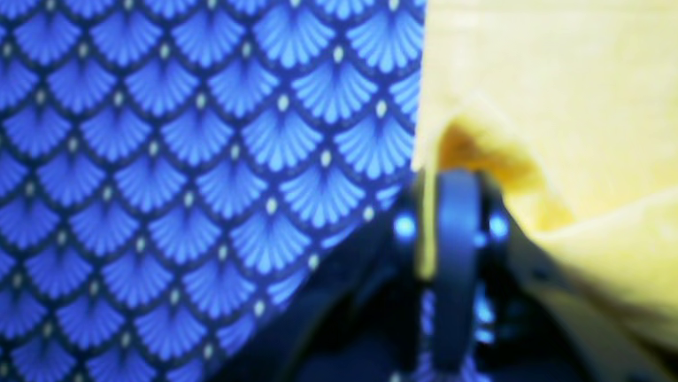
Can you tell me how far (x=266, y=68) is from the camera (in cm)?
20.0

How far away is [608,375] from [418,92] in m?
0.135

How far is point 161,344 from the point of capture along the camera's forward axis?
0.207m

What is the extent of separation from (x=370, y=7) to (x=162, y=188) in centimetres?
10.9

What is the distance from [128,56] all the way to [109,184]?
5.4cm

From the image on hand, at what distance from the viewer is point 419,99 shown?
0.578ft

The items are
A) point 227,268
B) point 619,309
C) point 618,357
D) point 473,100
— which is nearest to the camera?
point 618,357

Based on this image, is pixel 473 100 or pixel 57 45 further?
pixel 57 45

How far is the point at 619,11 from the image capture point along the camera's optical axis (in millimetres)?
149

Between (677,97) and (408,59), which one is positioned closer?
(677,97)

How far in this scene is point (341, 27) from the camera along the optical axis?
0.191 metres

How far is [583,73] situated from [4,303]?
25.6cm

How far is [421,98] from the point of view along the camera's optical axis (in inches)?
6.83

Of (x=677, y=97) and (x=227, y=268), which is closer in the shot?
(x=677, y=97)

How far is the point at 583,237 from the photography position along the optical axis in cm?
13.5

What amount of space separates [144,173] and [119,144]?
1.7 cm

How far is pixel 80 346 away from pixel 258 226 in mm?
96

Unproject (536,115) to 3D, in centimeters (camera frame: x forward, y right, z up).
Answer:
(15.6, 6.7, 2.6)

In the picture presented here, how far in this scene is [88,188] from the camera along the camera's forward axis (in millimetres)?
227

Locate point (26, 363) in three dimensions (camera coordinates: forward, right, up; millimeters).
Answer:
(231, -132, -75)

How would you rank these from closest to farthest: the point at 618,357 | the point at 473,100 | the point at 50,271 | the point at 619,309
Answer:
the point at 618,357 → the point at 619,309 → the point at 473,100 → the point at 50,271

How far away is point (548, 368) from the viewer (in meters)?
0.069

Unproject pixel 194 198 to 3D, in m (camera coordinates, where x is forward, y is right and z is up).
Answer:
(0.207, -0.055, -0.004)
